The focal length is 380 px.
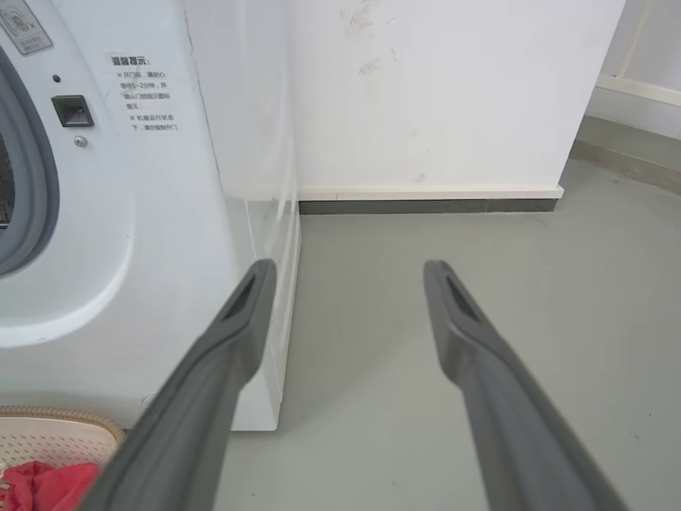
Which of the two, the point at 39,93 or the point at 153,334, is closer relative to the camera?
the point at 39,93

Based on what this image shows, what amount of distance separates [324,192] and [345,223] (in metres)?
0.10

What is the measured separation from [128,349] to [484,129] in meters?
0.82

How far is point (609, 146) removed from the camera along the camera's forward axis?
3.918 ft

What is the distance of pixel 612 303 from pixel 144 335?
32.57 inches

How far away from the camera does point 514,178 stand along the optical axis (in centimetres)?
93.3

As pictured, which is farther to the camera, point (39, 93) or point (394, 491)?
point (394, 491)

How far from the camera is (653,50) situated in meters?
1.14

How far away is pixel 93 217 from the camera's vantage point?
0.33m

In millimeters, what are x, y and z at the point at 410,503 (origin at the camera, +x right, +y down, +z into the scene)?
(92, 326, 494)

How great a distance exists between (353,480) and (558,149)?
83.4 cm

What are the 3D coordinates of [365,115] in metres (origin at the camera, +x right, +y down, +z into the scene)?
(0.056, -0.318, 0.850)

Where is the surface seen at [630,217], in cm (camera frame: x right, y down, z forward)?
(76.1, -10.1, 96.5)

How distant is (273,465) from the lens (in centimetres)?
53.6

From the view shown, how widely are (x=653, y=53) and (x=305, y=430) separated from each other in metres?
1.51

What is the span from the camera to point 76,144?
281 mm

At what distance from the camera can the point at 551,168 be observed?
2.988ft

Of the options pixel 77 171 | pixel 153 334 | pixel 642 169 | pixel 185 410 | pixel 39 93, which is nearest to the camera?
pixel 185 410

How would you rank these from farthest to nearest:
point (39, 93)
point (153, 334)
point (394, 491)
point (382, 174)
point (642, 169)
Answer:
point (642, 169) → point (382, 174) → point (394, 491) → point (153, 334) → point (39, 93)

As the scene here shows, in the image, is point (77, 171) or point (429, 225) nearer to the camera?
point (77, 171)

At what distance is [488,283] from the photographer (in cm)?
80.3

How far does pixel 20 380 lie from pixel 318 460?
0.40 metres

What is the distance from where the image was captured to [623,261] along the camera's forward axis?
0.83m
